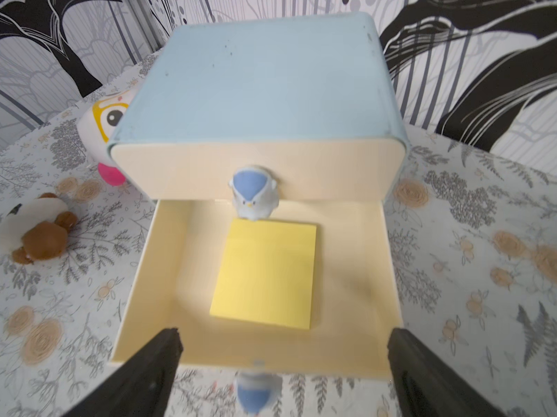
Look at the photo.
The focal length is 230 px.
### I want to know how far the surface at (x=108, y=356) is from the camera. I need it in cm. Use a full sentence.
From the viewpoint of this photo, the surface at (x=108, y=356) is 23.3 cm away.

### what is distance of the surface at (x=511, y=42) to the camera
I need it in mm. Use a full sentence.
The surface at (x=511, y=42) is at a depth of 239 mm.

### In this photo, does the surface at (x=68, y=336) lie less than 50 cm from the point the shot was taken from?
yes

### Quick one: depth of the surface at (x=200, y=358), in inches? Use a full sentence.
The camera is separated from the surface at (x=200, y=358) by 6.7 in.

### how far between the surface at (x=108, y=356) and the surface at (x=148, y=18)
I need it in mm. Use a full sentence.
The estimated distance from the surface at (x=148, y=18) to the surface at (x=108, y=356) is 637 mm.

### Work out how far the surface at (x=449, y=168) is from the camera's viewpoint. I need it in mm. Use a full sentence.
From where the picture was taken, the surface at (x=449, y=168) is about 299 mm away.

